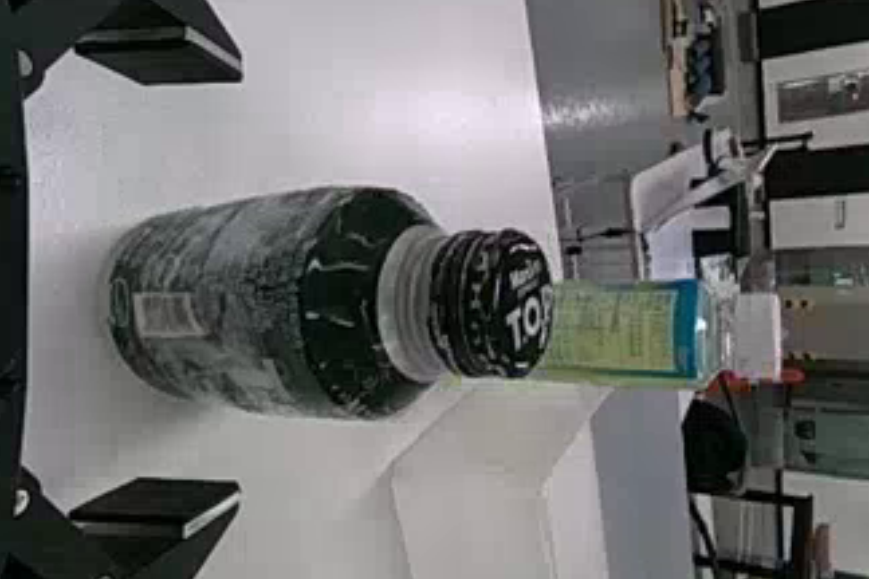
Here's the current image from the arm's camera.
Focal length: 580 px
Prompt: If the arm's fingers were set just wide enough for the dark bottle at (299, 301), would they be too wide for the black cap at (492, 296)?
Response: yes

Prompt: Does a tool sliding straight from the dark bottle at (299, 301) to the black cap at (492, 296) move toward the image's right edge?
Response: yes

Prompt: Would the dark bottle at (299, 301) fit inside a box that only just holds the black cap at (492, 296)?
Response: no

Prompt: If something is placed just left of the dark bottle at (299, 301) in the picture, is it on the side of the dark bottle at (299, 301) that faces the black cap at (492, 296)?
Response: no

